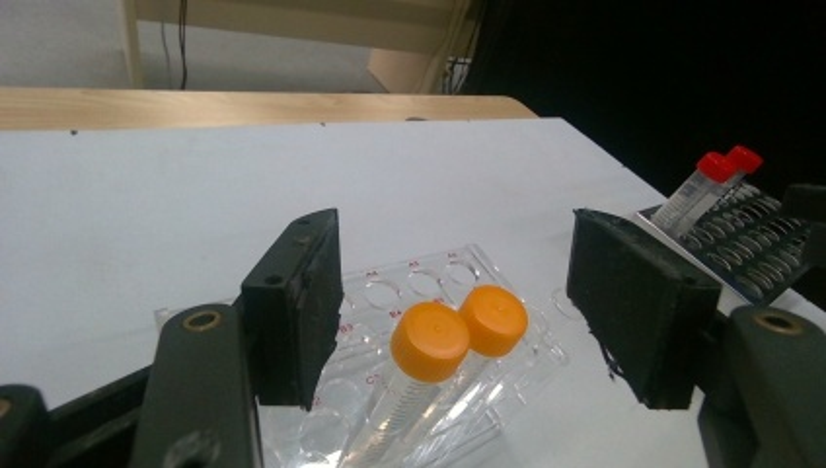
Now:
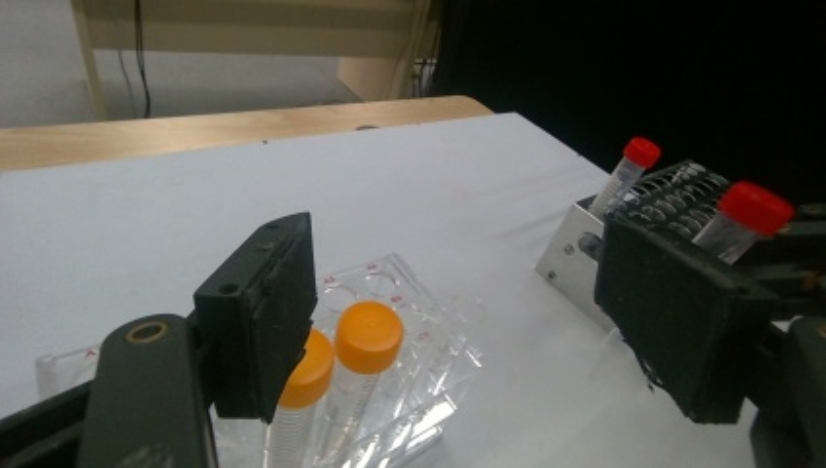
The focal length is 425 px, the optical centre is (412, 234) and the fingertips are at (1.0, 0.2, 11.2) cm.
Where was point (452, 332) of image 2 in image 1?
[534, 326]
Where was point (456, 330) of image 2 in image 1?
[538, 325]
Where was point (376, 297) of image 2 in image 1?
[458, 285]
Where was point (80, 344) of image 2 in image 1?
[158, 304]
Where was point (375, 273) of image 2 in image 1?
[454, 262]
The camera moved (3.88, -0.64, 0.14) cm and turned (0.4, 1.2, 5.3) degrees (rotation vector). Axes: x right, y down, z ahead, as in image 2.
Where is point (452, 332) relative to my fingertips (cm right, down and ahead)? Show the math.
In image 1: (534, 326)
Lens distortion: small
With the camera's turn undone = (534, 326) rotated by (-0.4, -1.2, -5.3) degrees = (533, 317)
Parallax in x = 533 - 452 = 81 px
Pixels from centre = 533 - 412 = 121 px
Depth = (focal length * move right - pixels from centre * move ahead) / parallax = (425 * 3.88 - 121 * 0.14) / 81 = (1649 - 16.94) / 81 = 1632.06 / 81 = 20.1 cm
Right of the camera = (x - centre x) * depth / focal length = (452 - 412) * 20.1 / 425 = 1.9 cm
Down from the camera = (y - centre y) * depth / focal length = (332 - 234) * 20.1 / 425 = 4.6 cm
Offset = (right, down, depth) - fingertips = (1.9, 4.6, 20.1) - (1.0, 0.2, 11.2) = (0.9, 4.4, 8.9) cm
Is that point where the fingertips would close? no
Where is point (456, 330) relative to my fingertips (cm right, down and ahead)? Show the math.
In image 1: (538, 325)
Lens distortion: small
With the camera's turn undone = (538, 325) rotated by (-0.4, -1.2, -5.3) degrees = (537, 316)
Parallax in x = 537 - 456 = 81 px
Pixels from centre = 537 - 412 = 125 px
Depth = (focal length * move right - pixels from centre * move ahead) / parallax = (425 * 3.88 - 125 * 0.14) / 81 = (1649 - 17.5) / 81 = 1631.5 / 81 = 20.1 cm
Right of the camera = (x - centre x) * depth / focal length = (456 - 412) * 20.1 / 425 = 2.1 cm
Down from the camera = (y - centre y) * depth / focal length = (330 - 234) * 20.1 / 425 = 4.5 cm
Offset = (right, down, depth) - fingertips = (2.1, 4.5, 20.1) - (1.0, 0.2, 11.2) = (1.1, 4.3, 8.9) cm
Is that point where the fingertips would close? no
